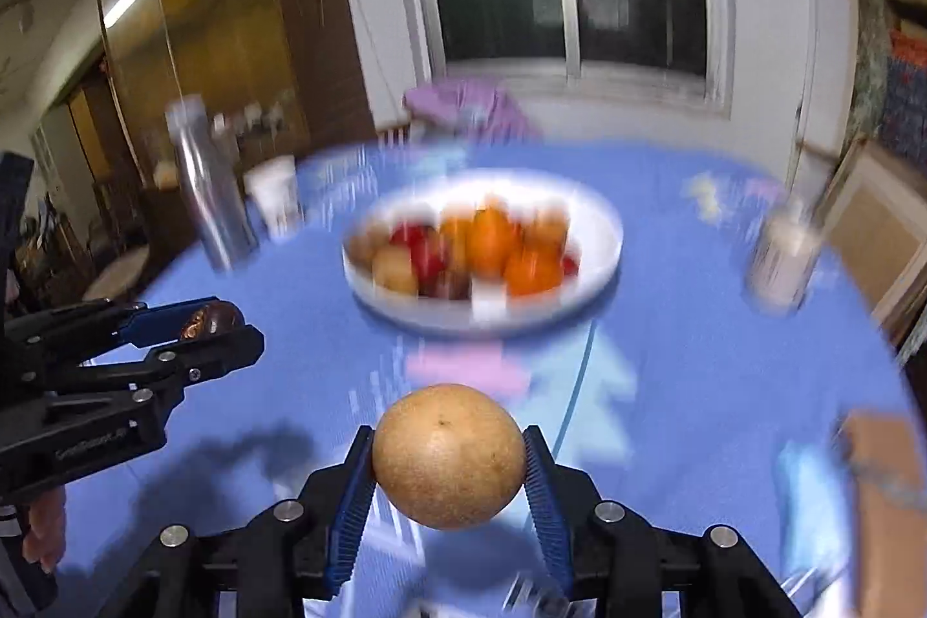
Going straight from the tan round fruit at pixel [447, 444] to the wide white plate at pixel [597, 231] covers three hundred fifteen millimetres.
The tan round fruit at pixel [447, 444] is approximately forty-two millimetres in width.
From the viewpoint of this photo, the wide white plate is three hundred fifty-three millimetres away.
